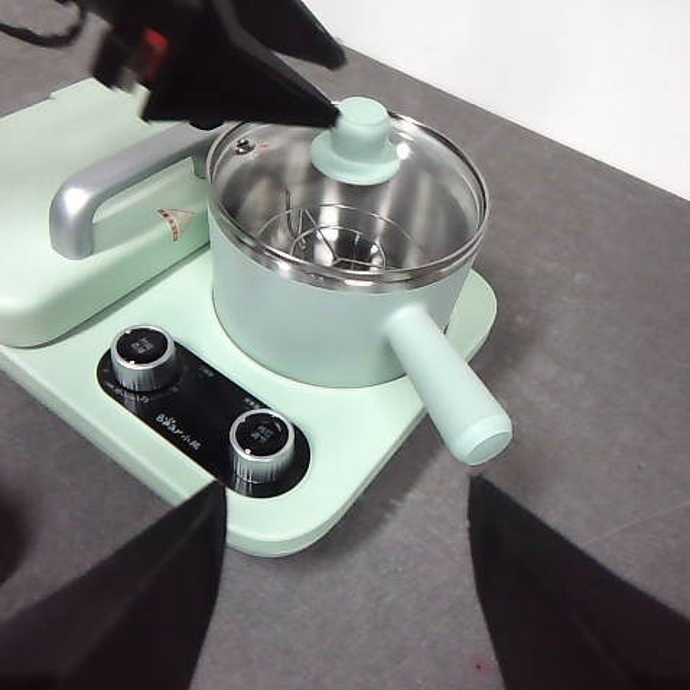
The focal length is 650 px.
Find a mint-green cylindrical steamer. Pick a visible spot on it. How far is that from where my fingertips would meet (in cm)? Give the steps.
Where the fingertips would meet: at (351, 500), depth: about 12.3 cm
Mint-green cylindrical steamer: at (371, 274), depth: about 31.5 cm
Ahead = object depth - fingertip depth = 31.5 - 12.3 = 19.2 cm
Right of the fingertips: about 1.1 cm
Down from the fingertips: about -6.3 cm
Total distance = sqrt(ahead^2 + right^2 + down^2) = sqrt(19.2^2 + 1.1^2 + (-6.3)^2) = 20.2 cm
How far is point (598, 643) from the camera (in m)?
0.071
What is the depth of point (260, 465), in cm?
32.2
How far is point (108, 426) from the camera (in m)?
0.341
